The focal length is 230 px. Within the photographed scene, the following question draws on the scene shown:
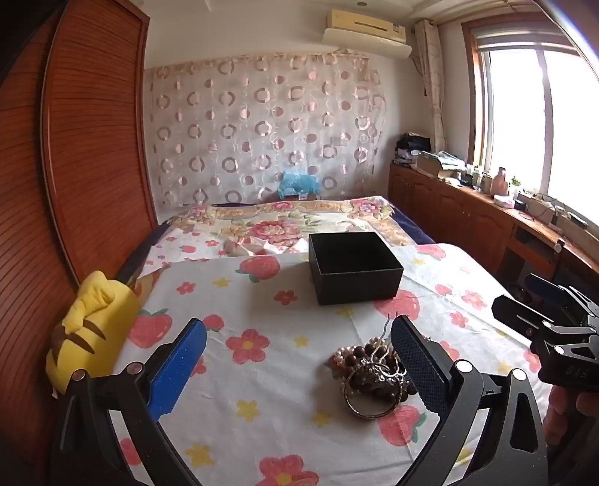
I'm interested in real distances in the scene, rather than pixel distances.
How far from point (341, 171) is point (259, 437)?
2.219 m

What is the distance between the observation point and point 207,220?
50.32 inches

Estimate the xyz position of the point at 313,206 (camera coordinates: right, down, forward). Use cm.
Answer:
(9.3, -30.6, 146.4)

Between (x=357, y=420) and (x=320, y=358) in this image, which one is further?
(x=320, y=358)

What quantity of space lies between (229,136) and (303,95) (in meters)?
0.765

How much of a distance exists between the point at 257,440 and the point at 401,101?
2.626m

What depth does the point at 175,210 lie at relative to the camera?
2.039m

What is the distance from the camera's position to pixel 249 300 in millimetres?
342

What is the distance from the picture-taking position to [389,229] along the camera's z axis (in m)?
1.214

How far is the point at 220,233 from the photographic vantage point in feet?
3.856

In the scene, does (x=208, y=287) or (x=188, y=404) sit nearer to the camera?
(x=188, y=404)

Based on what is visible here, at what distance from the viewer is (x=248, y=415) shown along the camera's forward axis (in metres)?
0.187

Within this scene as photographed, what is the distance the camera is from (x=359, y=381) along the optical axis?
0.213 metres

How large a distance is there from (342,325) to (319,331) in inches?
1.34

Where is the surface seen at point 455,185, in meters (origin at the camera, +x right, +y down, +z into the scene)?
(1.150, -0.508, 1.364)

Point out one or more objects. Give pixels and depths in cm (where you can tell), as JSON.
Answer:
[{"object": "strawberry-print cloth", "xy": [261, 374], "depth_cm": 23.3}, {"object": "cluttered wooden cabinet", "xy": [486, 209], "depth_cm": 107.1}, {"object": "floral blanket", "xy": [292, 221], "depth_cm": 131.6}, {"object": "wooden wardrobe", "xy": [93, 149]}, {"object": "yellow plush toy", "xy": [89, 329]}]

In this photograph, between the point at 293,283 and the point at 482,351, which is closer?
the point at 482,351

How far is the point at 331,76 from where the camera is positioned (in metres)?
1.637
